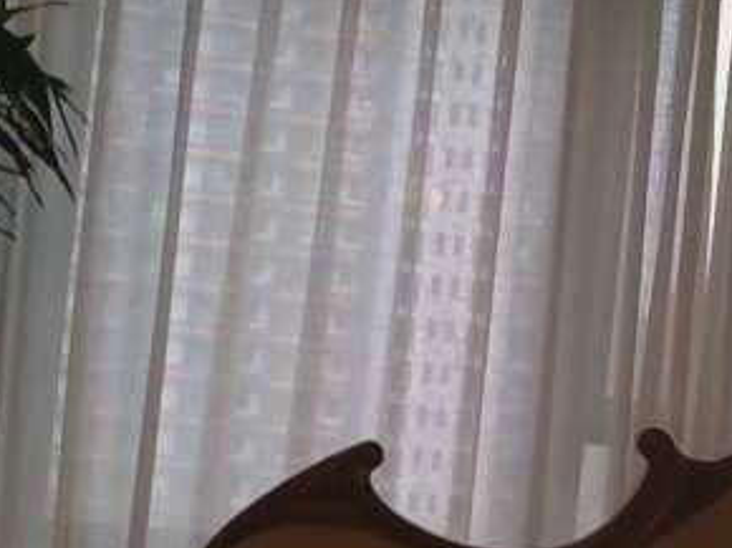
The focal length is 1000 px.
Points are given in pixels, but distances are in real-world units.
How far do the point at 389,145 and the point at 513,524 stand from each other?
99.3 cm

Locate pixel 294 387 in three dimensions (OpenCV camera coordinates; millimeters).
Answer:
(-170, 280, 2470)

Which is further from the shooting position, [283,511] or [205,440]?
[205,440]

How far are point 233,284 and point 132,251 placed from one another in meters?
0.250

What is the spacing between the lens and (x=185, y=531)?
2.431 m

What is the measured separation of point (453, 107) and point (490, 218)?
29.3 centimetres

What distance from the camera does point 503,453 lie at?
244.6 cm

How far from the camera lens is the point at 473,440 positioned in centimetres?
245.1

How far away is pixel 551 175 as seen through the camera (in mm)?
2512

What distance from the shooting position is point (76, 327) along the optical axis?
98.29 inches

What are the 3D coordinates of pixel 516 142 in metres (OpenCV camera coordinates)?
(0.382, -0.330, 2.521)

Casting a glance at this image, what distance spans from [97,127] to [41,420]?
0.715 meters

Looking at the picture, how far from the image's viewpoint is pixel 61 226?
2532 millimetres

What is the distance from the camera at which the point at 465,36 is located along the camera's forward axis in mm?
2549

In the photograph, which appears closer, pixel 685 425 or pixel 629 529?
pixel 629 529

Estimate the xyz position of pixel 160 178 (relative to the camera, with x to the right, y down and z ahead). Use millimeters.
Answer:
(-485, -225, 2528)

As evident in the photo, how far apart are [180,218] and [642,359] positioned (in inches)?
47.01

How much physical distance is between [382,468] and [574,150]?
0.934 metres

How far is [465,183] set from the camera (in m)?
2.513

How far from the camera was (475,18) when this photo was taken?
8.375ft
